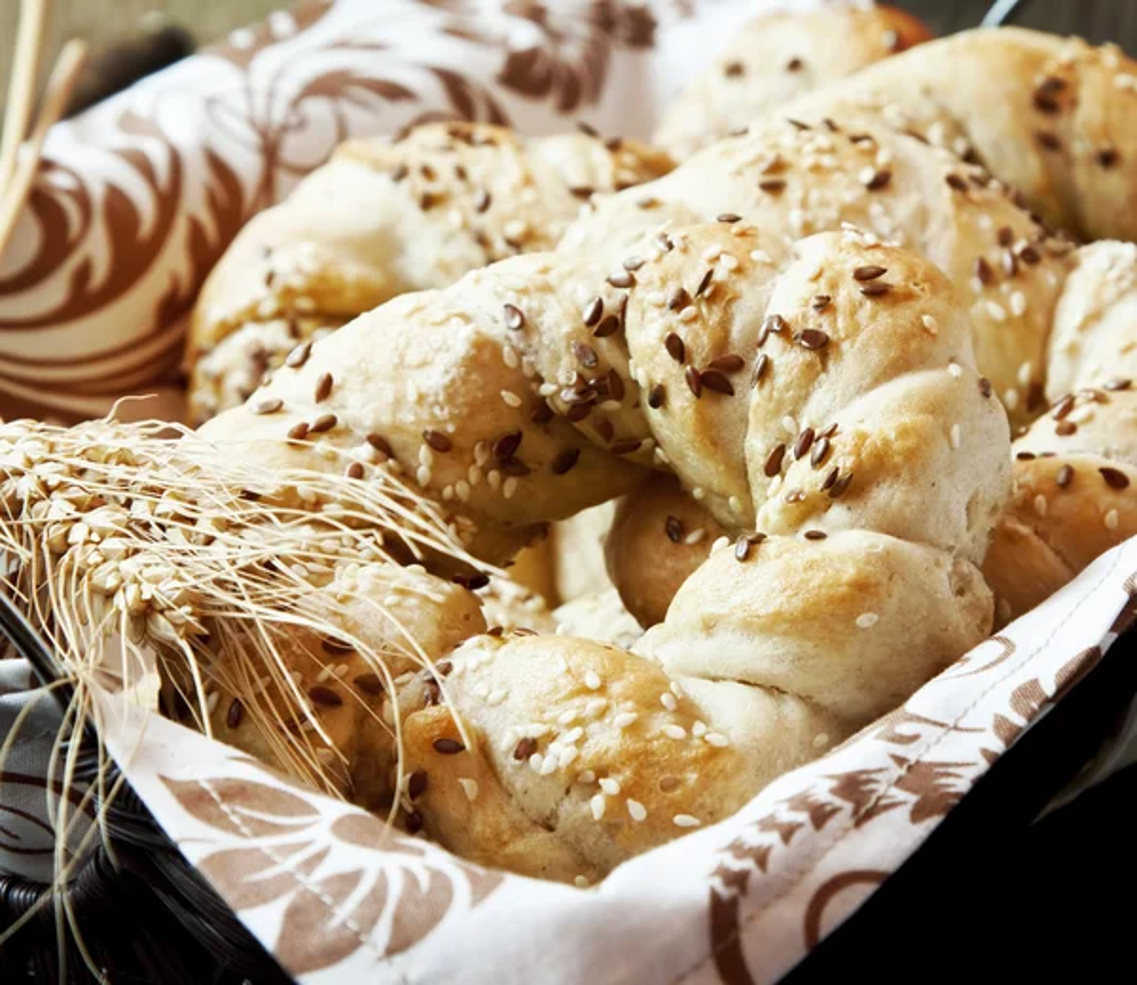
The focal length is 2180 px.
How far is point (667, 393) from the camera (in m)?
0.333
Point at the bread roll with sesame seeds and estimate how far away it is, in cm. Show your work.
Pixel: (709, 425)
Edge pixels: (402, 686), (971, 357)
Span in the image = √((971 − 402)² + (686 − 357)²) = 657 px
True span ≈ 9.5 cm
Depth = focal length × true span ÷ span in the image = 2180 × 9.5 ÷ 657 = 31.5 cm
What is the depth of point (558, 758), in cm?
29.4
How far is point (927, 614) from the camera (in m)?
0.305
